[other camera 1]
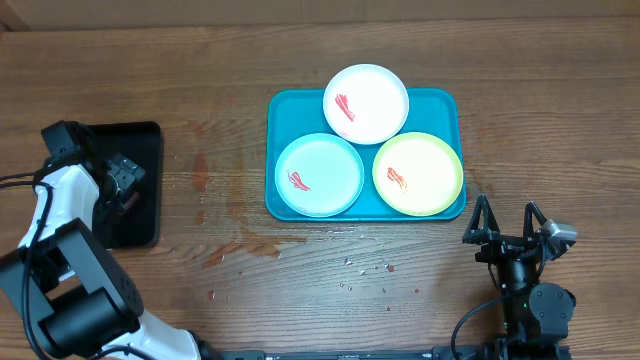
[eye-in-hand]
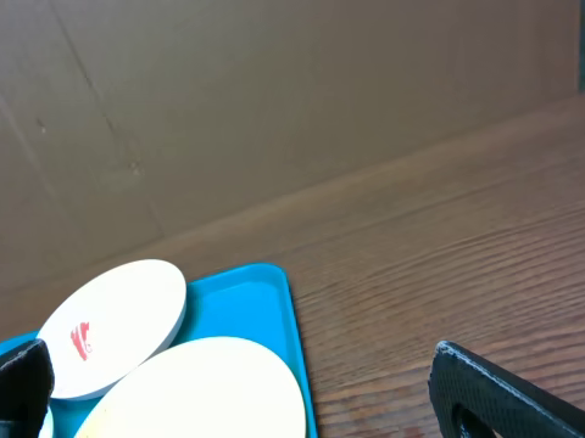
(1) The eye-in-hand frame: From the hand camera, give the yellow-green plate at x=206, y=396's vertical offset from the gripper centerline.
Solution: down: 19.8cm
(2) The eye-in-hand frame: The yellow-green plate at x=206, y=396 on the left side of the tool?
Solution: yes
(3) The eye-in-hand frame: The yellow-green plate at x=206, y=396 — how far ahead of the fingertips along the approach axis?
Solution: 16.2cm
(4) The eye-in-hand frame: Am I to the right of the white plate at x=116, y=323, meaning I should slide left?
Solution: yes
